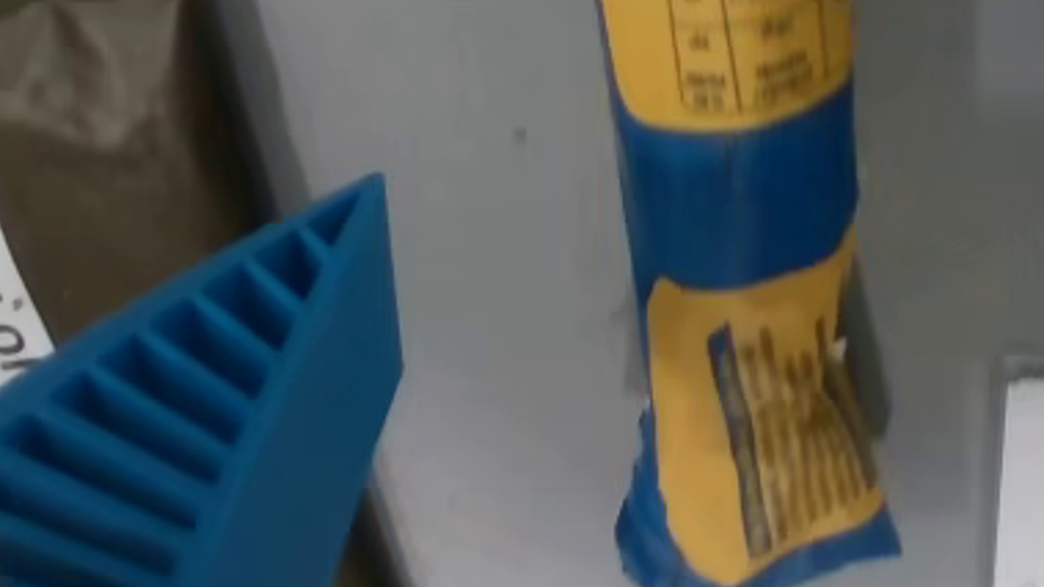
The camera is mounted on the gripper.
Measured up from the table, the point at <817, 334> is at 3 cm.
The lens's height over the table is 22 cm.
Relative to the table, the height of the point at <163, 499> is 13 cm.
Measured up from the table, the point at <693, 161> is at 3 cm.
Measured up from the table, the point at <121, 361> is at 12 cm.
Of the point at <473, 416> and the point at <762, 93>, the point at <473, 416> is lower.
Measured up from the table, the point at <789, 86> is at 3 cm.
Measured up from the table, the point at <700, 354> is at 3 cm.
